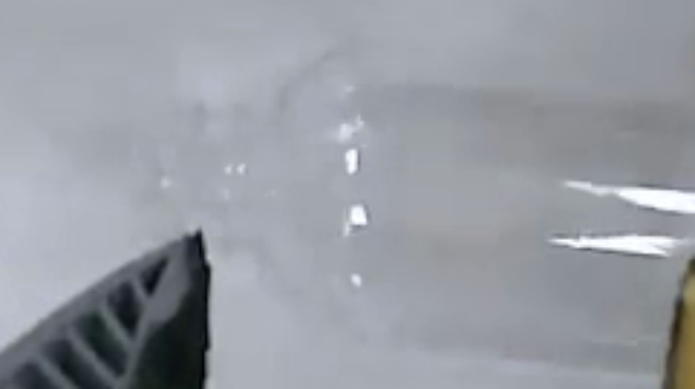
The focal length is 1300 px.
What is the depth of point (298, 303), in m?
0.194
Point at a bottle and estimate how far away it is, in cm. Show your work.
Pixel: (517, 226)
Opposite edges: (581, 366), (614, 108)
Size in pixels = √((614 − 581)² + (366 − 108)²) = 260 px
True size ≈ 4.0 cm
Depth = focal length × true size / size in pixels = 1300 × 4.0 / 260 = 20.0 cm
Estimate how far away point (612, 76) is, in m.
0.190
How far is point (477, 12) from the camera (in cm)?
18.7
